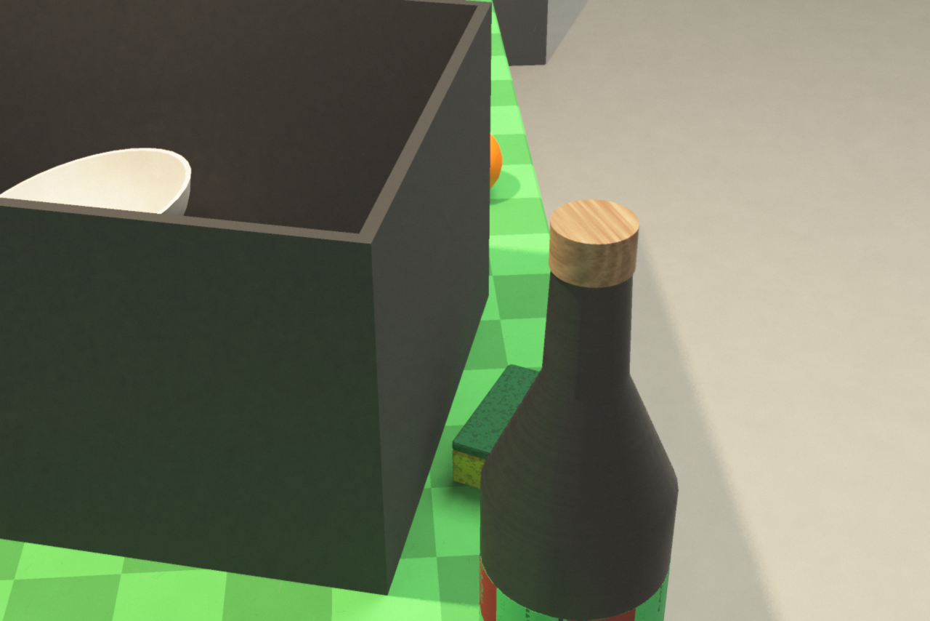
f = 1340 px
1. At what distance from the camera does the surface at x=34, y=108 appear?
0.94 metres
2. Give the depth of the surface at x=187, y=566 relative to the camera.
0.74 metres
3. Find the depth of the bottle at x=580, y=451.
0.48 metres
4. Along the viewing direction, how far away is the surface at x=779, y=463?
1.87 metres
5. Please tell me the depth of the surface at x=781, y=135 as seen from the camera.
2.71 metres
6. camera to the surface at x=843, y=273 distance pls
2.28 metres
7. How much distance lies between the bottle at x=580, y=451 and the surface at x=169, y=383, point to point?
0.27 metres
